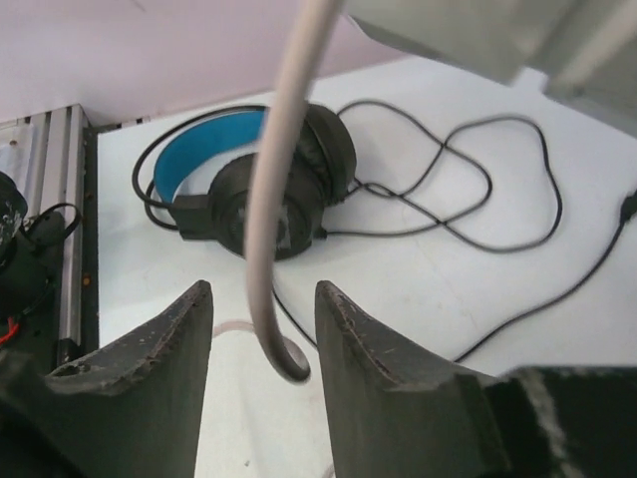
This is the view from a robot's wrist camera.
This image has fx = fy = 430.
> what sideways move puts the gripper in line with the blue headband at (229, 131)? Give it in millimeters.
37 mm to the left.
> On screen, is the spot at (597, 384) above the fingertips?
No.
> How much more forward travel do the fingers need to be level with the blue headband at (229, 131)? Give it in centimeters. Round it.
32 cm.
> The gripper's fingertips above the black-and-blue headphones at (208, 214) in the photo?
No.
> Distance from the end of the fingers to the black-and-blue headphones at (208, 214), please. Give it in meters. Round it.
0.22 m.
